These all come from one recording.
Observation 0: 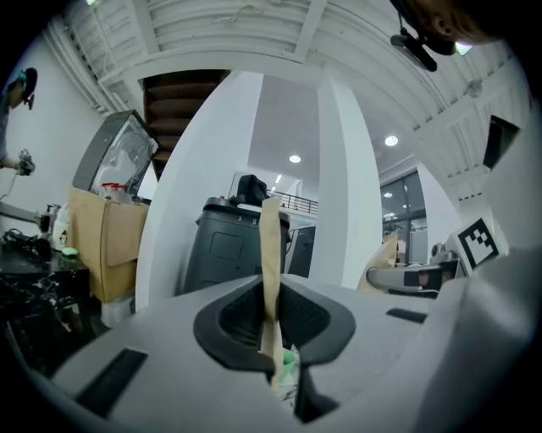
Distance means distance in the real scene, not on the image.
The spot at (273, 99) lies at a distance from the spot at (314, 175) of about 4.04 m.
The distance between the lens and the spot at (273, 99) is 3.26 m.
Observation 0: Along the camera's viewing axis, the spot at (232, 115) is 1.05 m out.
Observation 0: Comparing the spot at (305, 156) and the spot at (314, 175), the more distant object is the spot at (314, 175).
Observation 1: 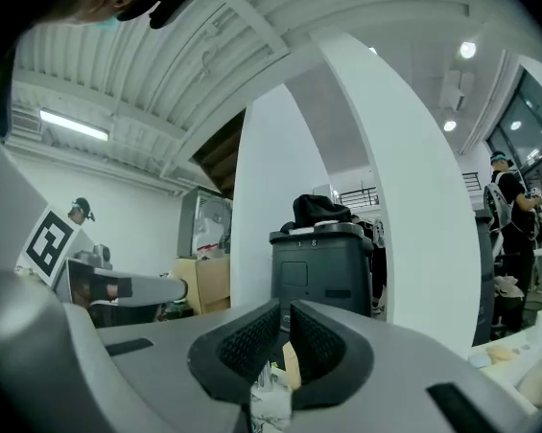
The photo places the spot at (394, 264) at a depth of 0.23 m.
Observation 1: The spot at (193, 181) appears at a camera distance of 2.70 m.
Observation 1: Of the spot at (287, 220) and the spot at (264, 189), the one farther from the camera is the spot at (287, 220).
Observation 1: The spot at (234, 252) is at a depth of 0.89 m.
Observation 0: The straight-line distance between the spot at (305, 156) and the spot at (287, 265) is 5.26 m.
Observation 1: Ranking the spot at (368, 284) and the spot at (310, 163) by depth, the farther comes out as the spot at (310, 163).
